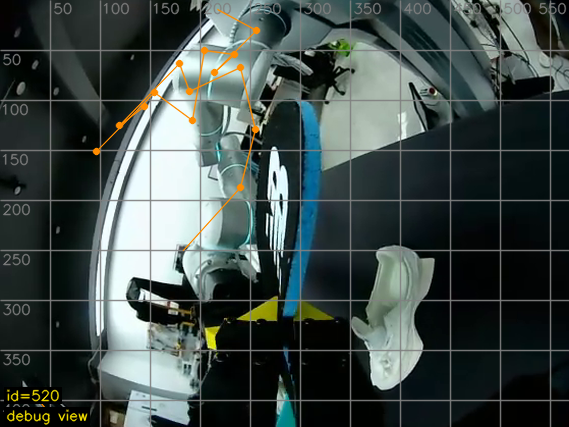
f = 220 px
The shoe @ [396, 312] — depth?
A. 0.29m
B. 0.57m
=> A
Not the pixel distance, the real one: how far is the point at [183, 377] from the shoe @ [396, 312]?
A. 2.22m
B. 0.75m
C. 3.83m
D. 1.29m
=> C
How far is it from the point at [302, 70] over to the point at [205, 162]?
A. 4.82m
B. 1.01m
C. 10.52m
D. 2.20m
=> D
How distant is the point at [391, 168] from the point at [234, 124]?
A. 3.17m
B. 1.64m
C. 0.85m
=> A
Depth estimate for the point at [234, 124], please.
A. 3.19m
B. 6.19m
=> A
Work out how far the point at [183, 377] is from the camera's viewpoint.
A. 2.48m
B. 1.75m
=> A
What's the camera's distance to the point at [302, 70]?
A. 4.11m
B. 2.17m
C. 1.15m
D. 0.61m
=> B
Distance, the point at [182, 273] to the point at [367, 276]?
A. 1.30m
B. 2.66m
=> B
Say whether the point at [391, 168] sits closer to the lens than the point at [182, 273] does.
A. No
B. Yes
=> B
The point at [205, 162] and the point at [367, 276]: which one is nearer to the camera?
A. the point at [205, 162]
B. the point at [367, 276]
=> B
